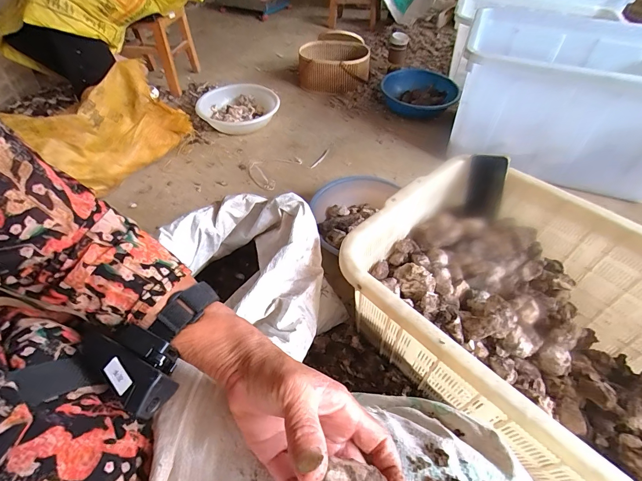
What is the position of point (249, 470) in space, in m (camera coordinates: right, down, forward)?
(-0.052, 0.169, 0.245)

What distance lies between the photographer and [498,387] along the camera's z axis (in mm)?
404

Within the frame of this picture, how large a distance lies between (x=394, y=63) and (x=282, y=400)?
5.611ft

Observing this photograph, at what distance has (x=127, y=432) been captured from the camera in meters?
0.237

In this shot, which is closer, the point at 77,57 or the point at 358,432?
the point at 358,432

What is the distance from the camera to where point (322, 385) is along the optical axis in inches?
9.33

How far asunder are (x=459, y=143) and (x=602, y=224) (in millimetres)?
650

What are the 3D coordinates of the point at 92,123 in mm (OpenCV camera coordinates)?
(-633, -324, 924)

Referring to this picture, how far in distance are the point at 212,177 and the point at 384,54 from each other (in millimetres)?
1206

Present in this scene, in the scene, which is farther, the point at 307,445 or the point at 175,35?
the point at 175,35

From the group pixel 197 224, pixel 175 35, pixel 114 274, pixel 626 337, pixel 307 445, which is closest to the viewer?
pixel 307 445

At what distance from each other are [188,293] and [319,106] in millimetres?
1318

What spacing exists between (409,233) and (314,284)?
0.838 ft

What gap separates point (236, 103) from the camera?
138.3 cm

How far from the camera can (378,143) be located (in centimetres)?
123.7

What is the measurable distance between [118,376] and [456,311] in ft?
1.809

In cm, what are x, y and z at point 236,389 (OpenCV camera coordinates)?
(-6.3, 11.1, 24.7)

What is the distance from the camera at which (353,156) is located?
1.206 meters

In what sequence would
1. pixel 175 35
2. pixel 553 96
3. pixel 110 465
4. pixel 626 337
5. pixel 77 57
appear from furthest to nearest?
pixel 175 35 → pixel 77 57 → pixel 553 96 → pixel 626 337 → pixel 110 465

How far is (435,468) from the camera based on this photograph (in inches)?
9.24

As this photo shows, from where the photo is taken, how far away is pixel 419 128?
128.2cm

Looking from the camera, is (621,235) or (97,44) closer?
(621,235)

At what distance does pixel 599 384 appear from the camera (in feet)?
1.933
